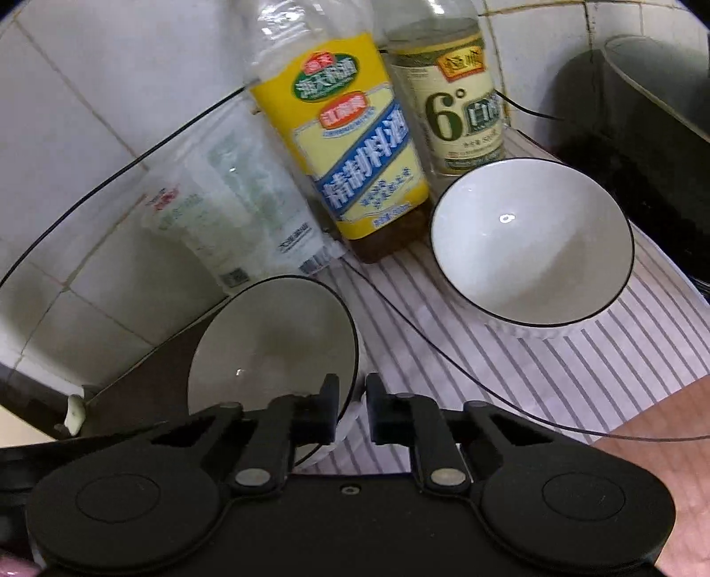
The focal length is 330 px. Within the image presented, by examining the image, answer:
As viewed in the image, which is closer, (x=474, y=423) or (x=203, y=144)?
(x=474, y=423)

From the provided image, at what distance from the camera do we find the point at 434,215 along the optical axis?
16.3 cm

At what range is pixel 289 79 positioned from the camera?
0.396 feet

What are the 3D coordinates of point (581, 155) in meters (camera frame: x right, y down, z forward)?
(0.229, -0.146, 0.245)

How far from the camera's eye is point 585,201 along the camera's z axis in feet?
0.456

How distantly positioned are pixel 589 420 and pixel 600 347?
0.132 ft

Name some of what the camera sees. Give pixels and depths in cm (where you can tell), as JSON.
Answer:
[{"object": "yellow-labelled bottle", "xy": [355, 146], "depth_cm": 15.6}, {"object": "thin black cable", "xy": [421, 334]}, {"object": "green-labelled bottle", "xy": [462, 106], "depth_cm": 15.5}]

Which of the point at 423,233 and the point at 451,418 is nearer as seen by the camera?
the point at 451,418

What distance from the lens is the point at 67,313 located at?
0.702ft

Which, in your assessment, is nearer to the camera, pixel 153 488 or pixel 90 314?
pixel 153 488

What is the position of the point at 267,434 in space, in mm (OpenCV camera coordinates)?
(-20, 31, 72)

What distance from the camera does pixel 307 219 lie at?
210 mm

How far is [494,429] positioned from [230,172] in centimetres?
19.1

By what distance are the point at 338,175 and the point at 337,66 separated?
6.0 cm

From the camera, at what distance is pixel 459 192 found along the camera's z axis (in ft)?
0.547

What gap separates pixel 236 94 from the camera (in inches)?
6.21

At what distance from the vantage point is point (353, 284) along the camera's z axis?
0.732ft

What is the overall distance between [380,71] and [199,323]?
0.803ft
